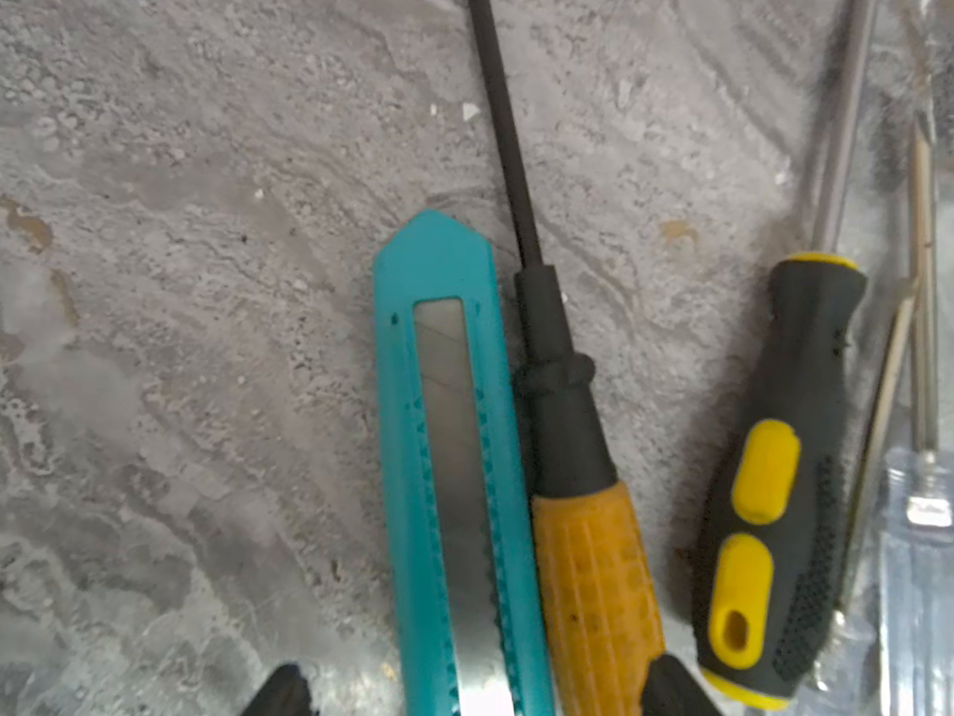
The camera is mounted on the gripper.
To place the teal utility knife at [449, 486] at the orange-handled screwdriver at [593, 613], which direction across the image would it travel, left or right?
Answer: right
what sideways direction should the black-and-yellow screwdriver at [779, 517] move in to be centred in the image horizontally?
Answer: left
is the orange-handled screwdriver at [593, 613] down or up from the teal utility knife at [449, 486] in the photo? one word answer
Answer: down
